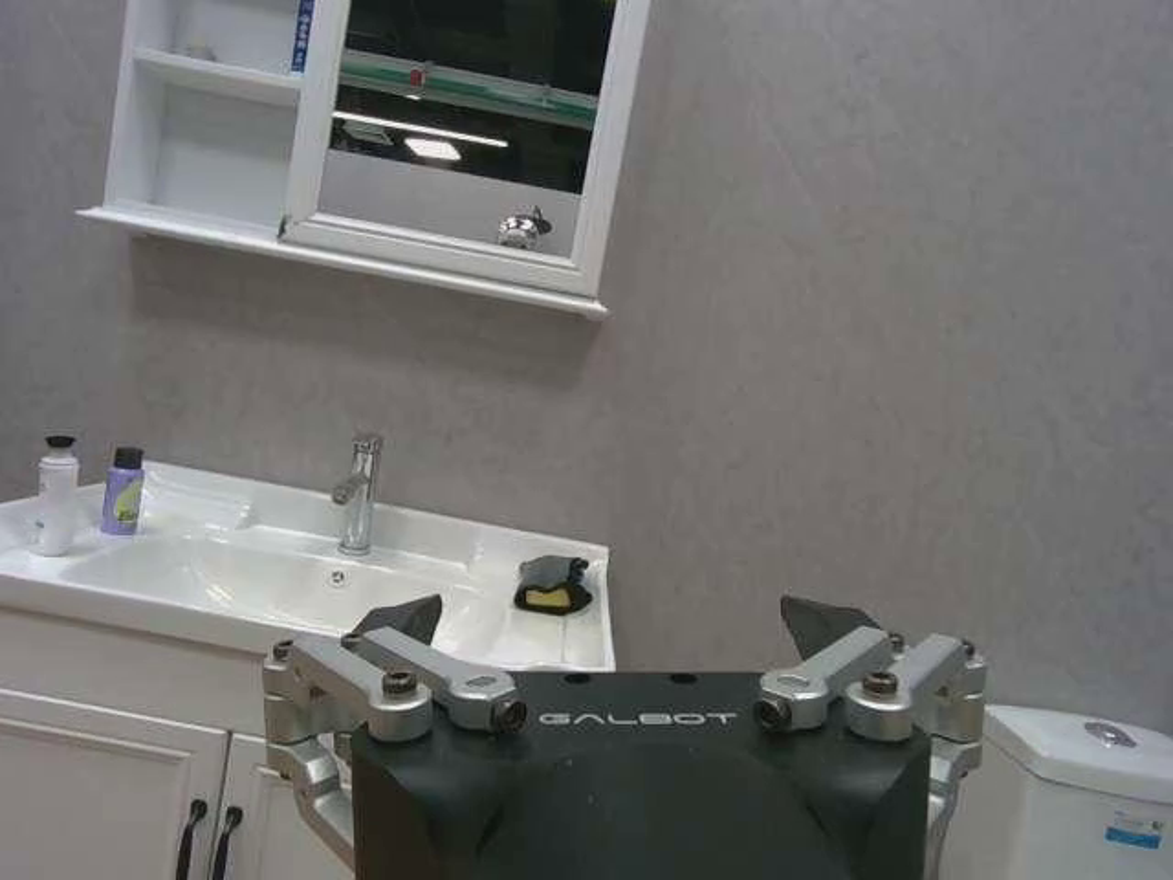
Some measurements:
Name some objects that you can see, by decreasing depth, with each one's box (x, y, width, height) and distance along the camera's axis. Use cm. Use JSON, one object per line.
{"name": "chrome faucet", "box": [332, 433, 51, 123], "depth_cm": 110.3}
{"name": "white vanity cabinet", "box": [81, 0, 571, 319], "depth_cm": 106.1}
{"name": "white toilet", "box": [940, 706, 233, 174], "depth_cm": 105.0}
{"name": "white sink", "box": [0, 462, 614, 207], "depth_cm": 104.6}
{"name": "purple bottle", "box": [101, 447, 44, 88], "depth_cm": 98.7}
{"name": "white bottle", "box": [31, 434, 48, 122], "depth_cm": 86.8}
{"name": "white vanity cabinet", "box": [220, 735, 132, 145], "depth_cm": 75.8}
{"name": "white vanity cabinet", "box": [0, 689, 229, 191], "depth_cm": 75.5}

